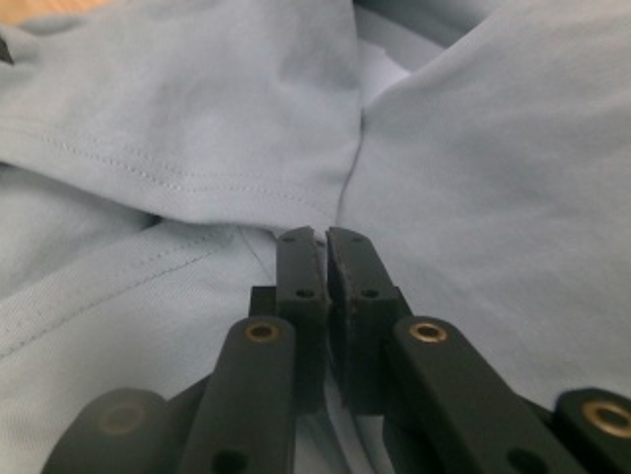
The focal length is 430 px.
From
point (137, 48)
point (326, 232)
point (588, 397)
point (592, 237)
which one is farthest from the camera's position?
point (137, 48)

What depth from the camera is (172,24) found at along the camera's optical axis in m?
0.17

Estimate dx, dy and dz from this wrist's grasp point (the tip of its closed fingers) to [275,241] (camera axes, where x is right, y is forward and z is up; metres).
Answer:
(-0.011, 0.000, 0.005)

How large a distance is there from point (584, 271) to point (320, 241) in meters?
0.08

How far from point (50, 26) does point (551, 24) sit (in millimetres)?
193

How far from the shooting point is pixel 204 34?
16.9cm

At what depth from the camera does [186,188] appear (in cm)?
11.0

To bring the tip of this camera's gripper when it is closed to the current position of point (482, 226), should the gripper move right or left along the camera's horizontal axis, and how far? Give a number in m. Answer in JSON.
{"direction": "right", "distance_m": 0.049}

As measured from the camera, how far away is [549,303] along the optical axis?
0.395ft

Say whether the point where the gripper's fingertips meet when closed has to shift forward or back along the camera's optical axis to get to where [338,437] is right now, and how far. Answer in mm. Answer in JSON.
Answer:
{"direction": "back", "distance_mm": 30}

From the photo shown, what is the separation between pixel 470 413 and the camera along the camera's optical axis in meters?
0.05

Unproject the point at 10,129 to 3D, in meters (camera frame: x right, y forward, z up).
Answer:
(-0.099, 0.132, 0.035)

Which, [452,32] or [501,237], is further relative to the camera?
[452,32]

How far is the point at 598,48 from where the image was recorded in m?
0.14

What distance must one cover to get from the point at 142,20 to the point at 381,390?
17.1cm

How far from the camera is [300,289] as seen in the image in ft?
0.26

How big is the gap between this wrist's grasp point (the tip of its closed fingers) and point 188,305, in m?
0.04

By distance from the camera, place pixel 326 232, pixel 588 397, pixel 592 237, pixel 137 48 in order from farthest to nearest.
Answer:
1. pixel 137 48
2. pixel 592 237
3. pixel 326 232
4. pixel 588 397

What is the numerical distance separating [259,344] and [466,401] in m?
0.03

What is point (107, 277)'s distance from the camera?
0.12 metres

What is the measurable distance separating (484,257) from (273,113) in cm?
8.3

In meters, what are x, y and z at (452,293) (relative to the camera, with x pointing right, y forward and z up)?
(0.038, 0.123, -0.016)

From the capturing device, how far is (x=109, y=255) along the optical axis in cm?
11.9

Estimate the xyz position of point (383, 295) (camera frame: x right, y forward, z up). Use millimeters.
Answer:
(12, 77, -10)

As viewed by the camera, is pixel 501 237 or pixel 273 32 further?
pixel 273 32

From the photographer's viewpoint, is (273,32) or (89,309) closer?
(89,309)

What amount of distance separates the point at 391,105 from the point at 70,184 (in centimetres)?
11.0
